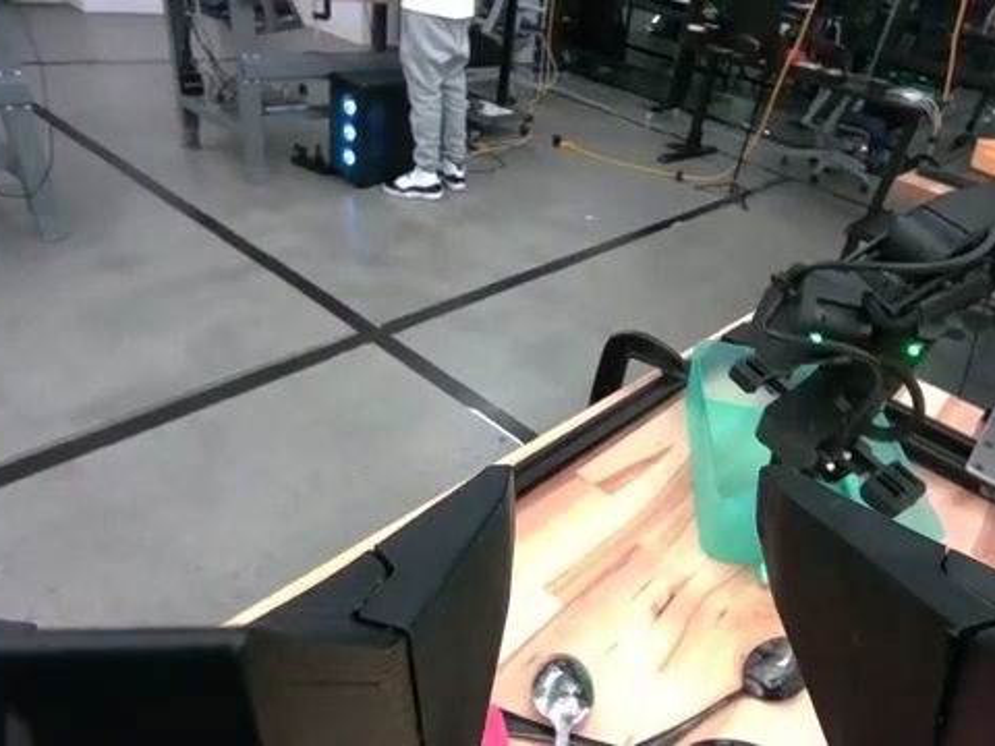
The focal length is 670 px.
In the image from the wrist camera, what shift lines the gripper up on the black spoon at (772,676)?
right 0.121 m, then down 0.285 m
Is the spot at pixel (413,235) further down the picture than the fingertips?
no
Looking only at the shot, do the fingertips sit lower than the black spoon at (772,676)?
no
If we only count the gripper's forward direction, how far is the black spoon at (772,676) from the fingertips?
around 0.257 m
